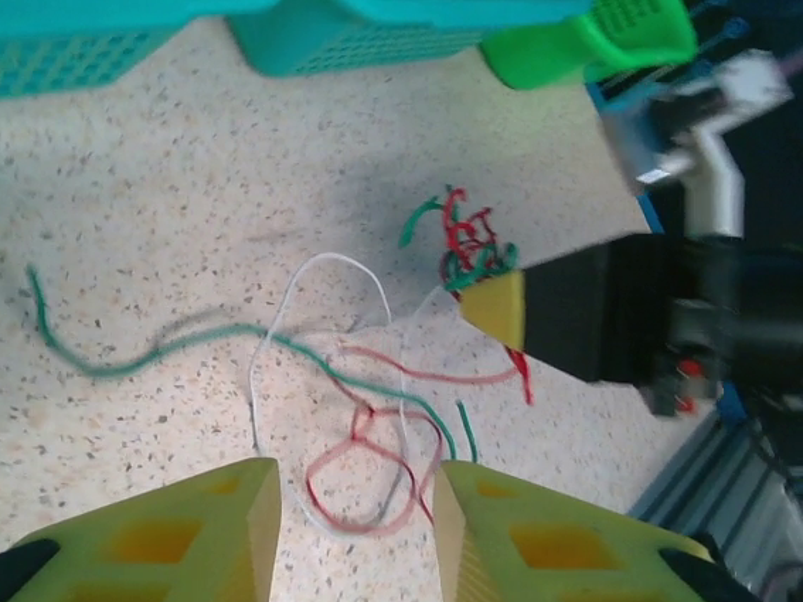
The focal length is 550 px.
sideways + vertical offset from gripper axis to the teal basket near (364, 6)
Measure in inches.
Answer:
right 0.1 in, up 2.9 in
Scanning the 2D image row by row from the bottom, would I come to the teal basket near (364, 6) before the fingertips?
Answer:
no
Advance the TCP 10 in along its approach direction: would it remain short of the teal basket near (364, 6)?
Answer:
no
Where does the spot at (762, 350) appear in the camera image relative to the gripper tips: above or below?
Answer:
above
